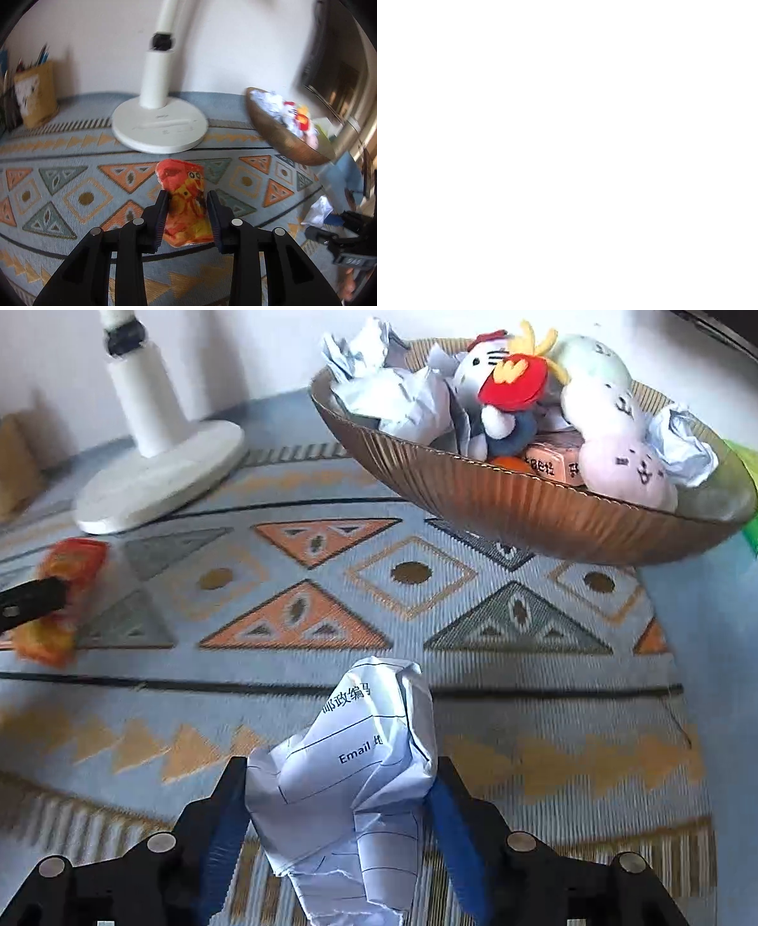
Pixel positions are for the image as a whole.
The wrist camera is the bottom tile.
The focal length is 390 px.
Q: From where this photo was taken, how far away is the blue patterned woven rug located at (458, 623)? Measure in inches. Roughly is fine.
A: 7 inches
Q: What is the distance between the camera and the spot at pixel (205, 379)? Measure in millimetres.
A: 306 millimetres
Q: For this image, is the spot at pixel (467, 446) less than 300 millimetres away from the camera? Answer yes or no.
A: yes
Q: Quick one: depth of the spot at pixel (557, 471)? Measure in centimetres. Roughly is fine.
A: 17 centimetres
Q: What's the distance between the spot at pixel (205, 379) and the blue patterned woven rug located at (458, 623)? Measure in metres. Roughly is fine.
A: 0.34 metres
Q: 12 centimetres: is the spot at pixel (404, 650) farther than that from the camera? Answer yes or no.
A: yes
